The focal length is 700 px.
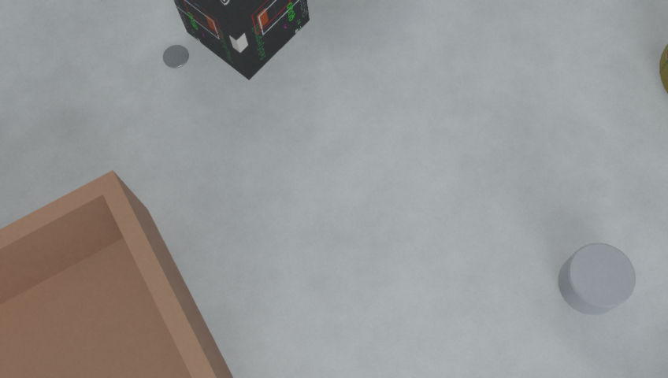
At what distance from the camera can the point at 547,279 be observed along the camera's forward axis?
47.6cm

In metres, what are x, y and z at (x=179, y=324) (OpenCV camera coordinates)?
(-0.089, 0.078, 0.400)

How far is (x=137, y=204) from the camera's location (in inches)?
18.27

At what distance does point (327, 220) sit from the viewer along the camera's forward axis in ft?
1.633

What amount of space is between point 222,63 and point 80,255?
0.181 meters

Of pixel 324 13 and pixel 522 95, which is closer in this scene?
pixel 522 95

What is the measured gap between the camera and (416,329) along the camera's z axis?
1.534 ft

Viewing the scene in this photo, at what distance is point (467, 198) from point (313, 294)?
0.425 ft

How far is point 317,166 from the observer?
0.513 metres

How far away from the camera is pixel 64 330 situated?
1.558 ft

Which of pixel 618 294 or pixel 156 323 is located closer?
pixel 618 294

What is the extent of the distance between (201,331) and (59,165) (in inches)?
7.33

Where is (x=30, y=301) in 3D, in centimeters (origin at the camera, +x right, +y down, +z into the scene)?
(-21.0, 7.8, 48.3)

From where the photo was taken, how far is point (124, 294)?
0.482 meters

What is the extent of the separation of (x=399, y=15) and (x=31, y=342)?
1.192 ft

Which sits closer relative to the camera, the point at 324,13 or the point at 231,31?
the point at 231,31

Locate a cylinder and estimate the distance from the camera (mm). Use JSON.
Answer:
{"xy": [596, 279], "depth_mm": 446}

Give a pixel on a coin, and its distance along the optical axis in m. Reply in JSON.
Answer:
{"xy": [176, 56], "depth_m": 0.550}

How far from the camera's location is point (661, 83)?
52.5 centimetres
